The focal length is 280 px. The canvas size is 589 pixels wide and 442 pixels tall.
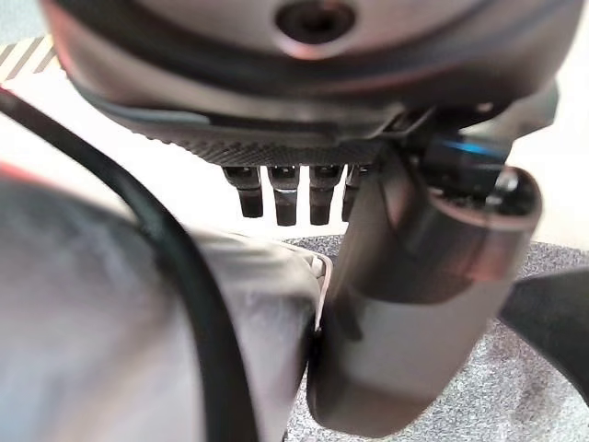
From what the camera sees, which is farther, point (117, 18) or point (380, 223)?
point (380, 223)

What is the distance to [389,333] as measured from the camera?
0.068 m

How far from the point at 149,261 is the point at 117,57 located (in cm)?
4.4

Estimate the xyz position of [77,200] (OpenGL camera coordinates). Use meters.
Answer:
(-0.054, 0.008, -0.066)

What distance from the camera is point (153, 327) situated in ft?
0.205

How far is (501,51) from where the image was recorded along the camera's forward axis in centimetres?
4.2

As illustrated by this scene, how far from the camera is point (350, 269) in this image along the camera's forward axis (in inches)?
2.92

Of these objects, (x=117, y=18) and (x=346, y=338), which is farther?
(x=346, y=338)

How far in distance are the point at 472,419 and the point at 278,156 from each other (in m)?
0.576

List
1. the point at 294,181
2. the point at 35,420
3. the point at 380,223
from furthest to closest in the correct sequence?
the point at 294,181
the point at 380,223
the point at 35,420

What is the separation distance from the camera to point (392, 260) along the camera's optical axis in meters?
0.061

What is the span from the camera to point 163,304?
6.6 cm

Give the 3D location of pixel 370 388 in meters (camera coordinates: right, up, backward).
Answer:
(0.019, -0.045, -0.081)

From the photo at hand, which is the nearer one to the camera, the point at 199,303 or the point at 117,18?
the point at 117,18

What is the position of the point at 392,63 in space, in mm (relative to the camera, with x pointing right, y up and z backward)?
(14, 28, -46)

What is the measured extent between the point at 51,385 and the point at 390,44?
86 millimetres

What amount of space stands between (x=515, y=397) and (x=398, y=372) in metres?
0.559

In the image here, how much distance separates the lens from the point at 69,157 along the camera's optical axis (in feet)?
0.241

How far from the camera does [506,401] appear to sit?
0.464 m

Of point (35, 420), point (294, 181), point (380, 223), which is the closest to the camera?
point (35, 420)

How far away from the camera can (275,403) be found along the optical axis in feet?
0.286

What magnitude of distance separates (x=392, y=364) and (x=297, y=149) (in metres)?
0.062

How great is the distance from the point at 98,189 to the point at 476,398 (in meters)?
0.584
